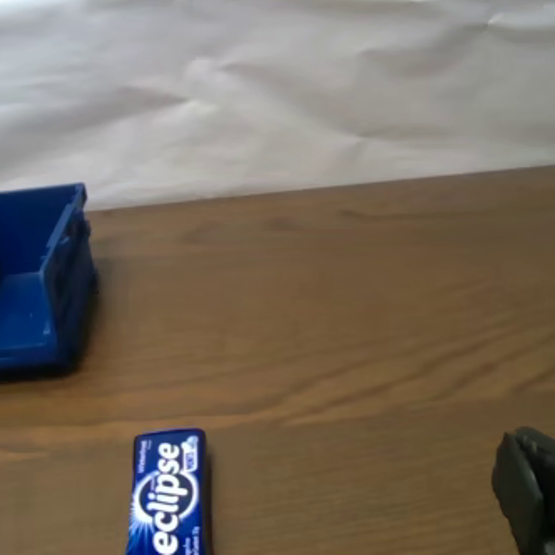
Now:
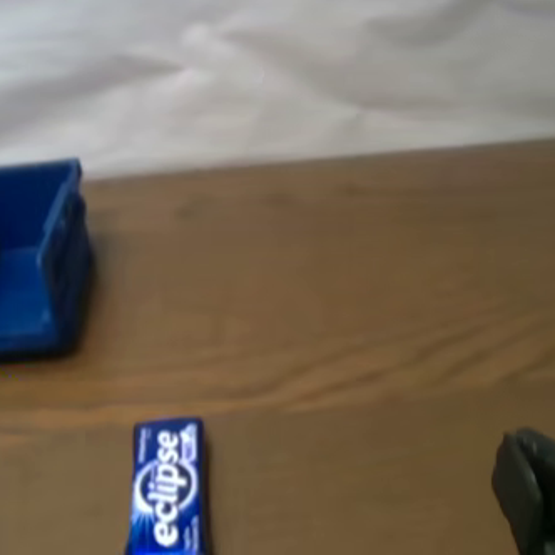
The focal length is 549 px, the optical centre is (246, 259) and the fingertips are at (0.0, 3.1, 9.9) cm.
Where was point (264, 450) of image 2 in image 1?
[268, 462]
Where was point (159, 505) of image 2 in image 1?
[159, 515]
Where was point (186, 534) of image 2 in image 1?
[186, 544]
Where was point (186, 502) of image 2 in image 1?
[187, 512]
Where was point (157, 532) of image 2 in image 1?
[157, 542]
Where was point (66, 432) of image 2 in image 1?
[66, 447]
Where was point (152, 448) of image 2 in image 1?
[153, 459]
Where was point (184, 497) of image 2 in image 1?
[185, 507]
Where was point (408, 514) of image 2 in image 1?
[415, 524]
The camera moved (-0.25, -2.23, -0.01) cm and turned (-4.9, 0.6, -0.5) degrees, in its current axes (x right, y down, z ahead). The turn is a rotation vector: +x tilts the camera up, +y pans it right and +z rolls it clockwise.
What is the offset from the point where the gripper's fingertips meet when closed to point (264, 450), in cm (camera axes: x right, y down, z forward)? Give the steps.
In image 1: (268, 462)
Lens distortion: small
Without the rotation = (268, 462) rotated by (4.9, -0.6, 0.5) degrees = (260, 410)
Disparity in y = 410 - 450 = -40 px
Pixels from centre = 410 - 259 = 151 px
Depth = (focal length * move down - pixels from centre * move ahead) / disparity = (549 * (-2.23) - 151 * (-0.01)) / (-40) = (-1224.27 - (-1.51)) / (-40) = -1222.76 / (-40) = 30.6 cm
Right of the camera = (x - centre x) * depth / focal length = (264 - 246) * 30.6 / 549 = 1.0 cm
Down from the camera = (y - centre y) * depth / focal length = (450 - 259) * 30.6 / 549 = 10.6 cm
From the fingertips = (right, down, depth) - fingertips = (1.0, 10.6, 30.6) - (0.0, 3.1, 9.9) = (1.0, 7.5, 20.7) cm
Between the fingers? no
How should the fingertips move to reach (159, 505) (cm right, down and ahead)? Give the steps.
In image 1: (159, 515)
Lens distortion: small
Without the rotation = (159, 515) rotated by (4.9, -0.6, 0.5) degrees = (154, 460)
Disparity in y = 460 - 505 = -45 px
Pixels from centre = 460 - 259 = 201 px
Depth = (focal length * move down - pixels from centre * move ahead) / disparity = (549 * (-2.23) - 201 * (-0.01)) / (-45) = (-1224.27 - (-2.01)) / (-45) = -1222.26 / (-45) = 27.2 cm
Right of the camera = (x - centre x) * depth / focal length = (159 - 246) * 27.2 / 549 = -4.3 cm
Down from the camera = (y - centre y) * depth / focal length = (505 - 259) * 27.2 / 549 = 12.2 cm
From the fingertips = (right, down, depth) - fingertips = (-4.3, 12.2, 27.2) - (0.0, 3.1, 9.9) = (-4.3, 9.1, 17.3) cm
Between the fingers? no
